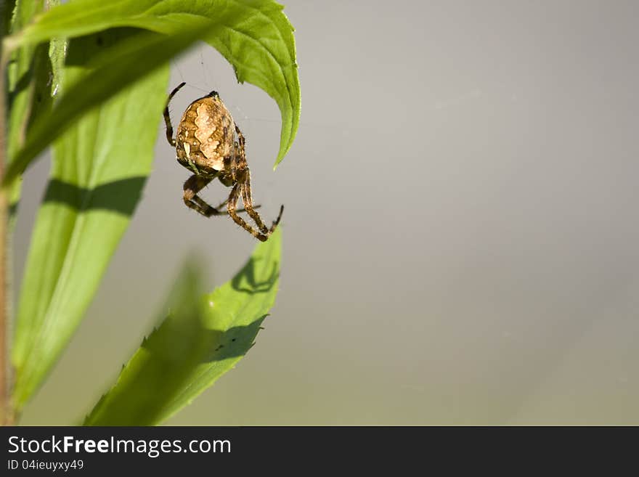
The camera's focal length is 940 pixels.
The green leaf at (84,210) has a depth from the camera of 0.133 m.
